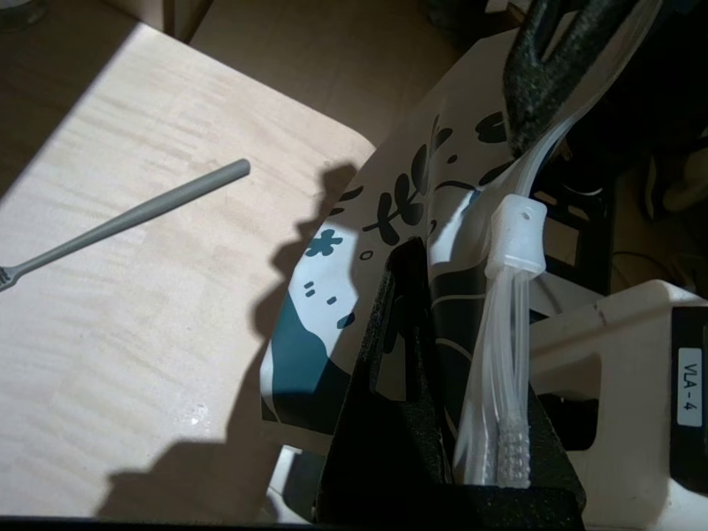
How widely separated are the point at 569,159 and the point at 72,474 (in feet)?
1.749

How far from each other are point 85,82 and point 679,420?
408mm

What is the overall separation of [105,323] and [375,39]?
4.570 ft

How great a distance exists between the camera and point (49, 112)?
0.319 meters

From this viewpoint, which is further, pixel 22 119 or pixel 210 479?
pixel 22 119

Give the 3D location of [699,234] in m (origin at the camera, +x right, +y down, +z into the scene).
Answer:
(1.230, -0.110, 1.623)

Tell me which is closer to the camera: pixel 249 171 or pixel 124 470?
pixel 124 470

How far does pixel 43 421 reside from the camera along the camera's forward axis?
0.857 ft

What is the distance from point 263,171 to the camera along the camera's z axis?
0.352 meters

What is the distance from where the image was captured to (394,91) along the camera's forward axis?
142.6cm

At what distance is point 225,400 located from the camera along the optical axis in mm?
293

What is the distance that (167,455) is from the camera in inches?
10.78

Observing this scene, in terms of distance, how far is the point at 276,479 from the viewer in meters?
0.289

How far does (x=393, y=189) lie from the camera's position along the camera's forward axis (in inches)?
5.36

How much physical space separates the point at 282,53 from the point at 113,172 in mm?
1123

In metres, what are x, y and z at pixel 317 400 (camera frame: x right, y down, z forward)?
(-0.008, 0.031, 0.111)

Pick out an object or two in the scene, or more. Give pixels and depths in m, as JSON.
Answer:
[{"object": "pale table", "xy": [58, 369], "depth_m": 0.272}]

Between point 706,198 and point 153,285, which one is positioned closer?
point 153,285
